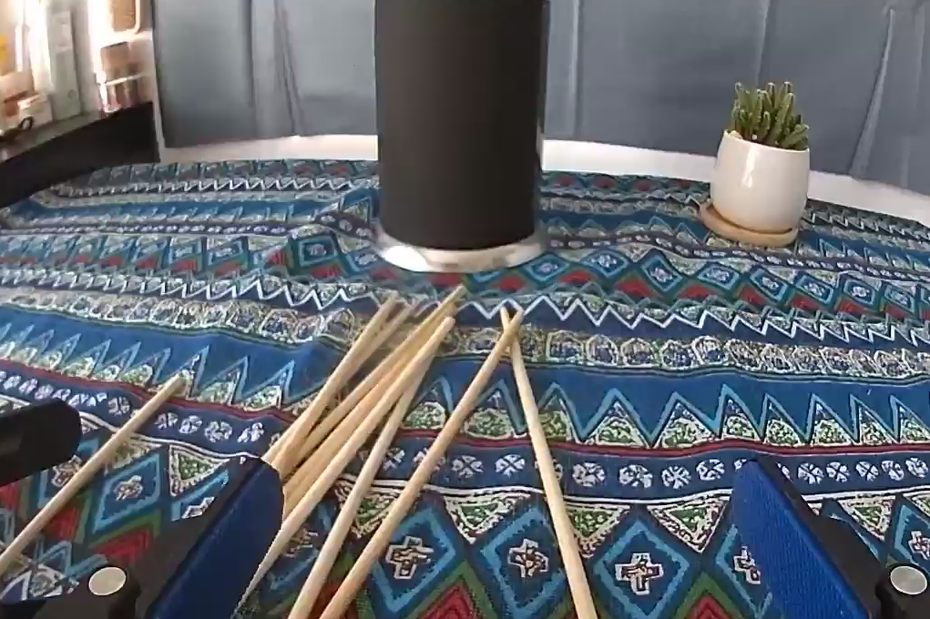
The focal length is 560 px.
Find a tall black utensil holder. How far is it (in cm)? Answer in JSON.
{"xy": [458, 58], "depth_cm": 28.1}
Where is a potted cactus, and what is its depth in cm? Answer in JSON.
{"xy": [762, 166], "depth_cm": 36.7}
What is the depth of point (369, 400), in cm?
22.1
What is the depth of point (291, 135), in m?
0.663
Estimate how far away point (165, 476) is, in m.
0.176
